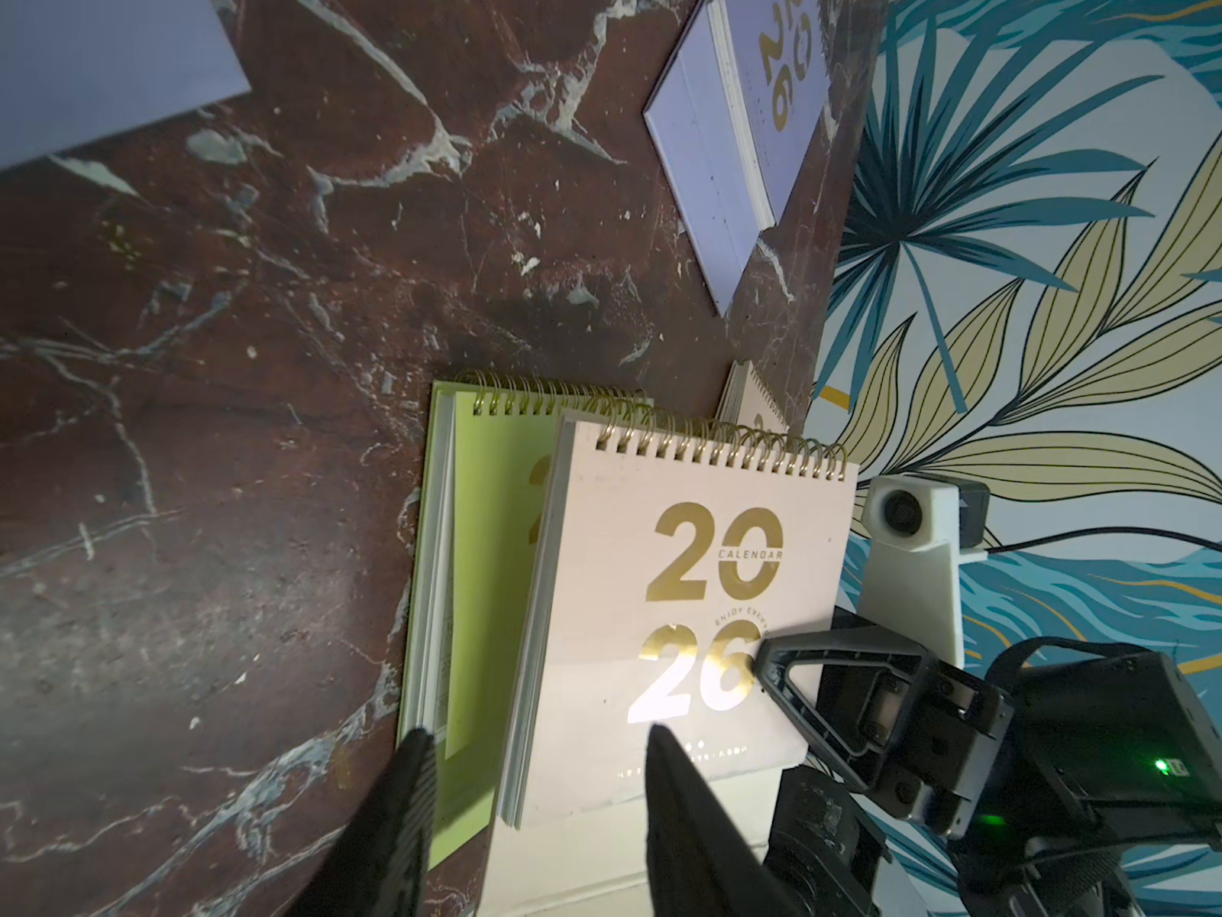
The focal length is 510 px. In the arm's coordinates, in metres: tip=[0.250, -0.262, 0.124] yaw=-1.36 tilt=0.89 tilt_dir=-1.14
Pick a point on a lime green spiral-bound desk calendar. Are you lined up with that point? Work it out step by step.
Lime green spiral-bound desk calendar: pixel (486, 555)
Going straight down, the gripper lands at: (273, 561)
Error right in the image ≈ 0.070 m
Error up in the image ≈ -0.018 m
Image right, in the arm's axes = (cos(yaw), sin(yaw)) = (cos(-1.36), sin(-1.36)) = (0.209, -0.978)
Image up, in the arm's axes = (-sin(yaw), cos(yaw)) = (0.978, 0.209)
Move = error right · image right + error up · image up = 0.070 · (0.209, -0.978) + (-0.018) · (0.978, 0.209) = (-0.003, -0.072) m
New position = tip + move = (0.250, -0.262) + (-0.003, -0.072) = (0.247, -0.334) m
Distance to move = √((-0.003)² + (-0.072)²) = 0.072 m
Lined up (within 0.02 m)? 0.072 ≥ 0.02, so no
